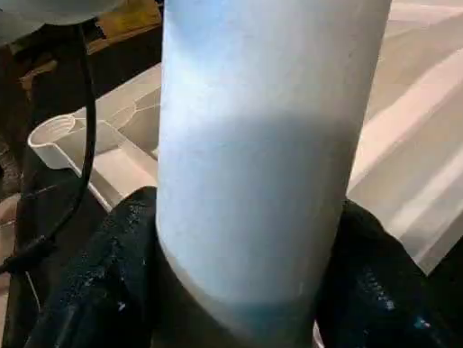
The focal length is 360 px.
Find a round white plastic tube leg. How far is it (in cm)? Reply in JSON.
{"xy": [273, 37], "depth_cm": 5.6}
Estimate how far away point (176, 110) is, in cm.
6.9
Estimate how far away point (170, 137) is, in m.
0.072
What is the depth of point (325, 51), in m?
0.058
